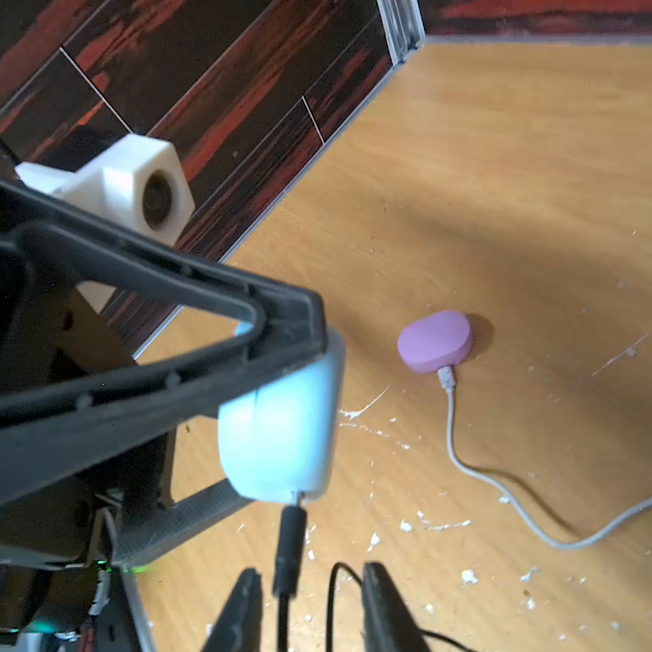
For the TCP to reach the pale-blue headset case at column 280, row 430, what translation is needed in the TCP frame (mm)? 5 millimetres to the left, 36 millimetres up, 8 millimetres forward
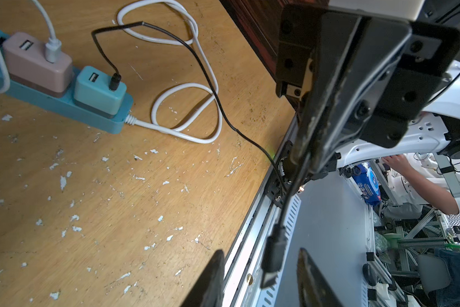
For the TCP to reach the teal power strip, what translation is needed in the TCP frame (mm)? 236 millimetres to the left, 38 millimetres up, 151 millimetres forward
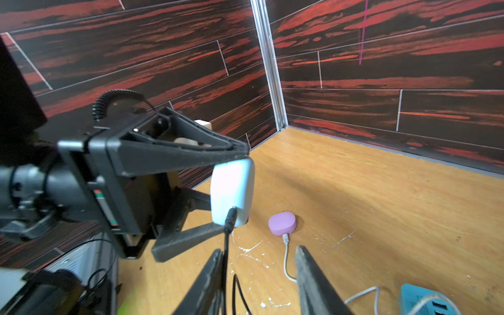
For the TCP to reach the black plug at column 230, row 220, what translation is needed in the TCP frame (mm)? 17 millimetres to the left, 1 millimetre up, 23 millimetres forward
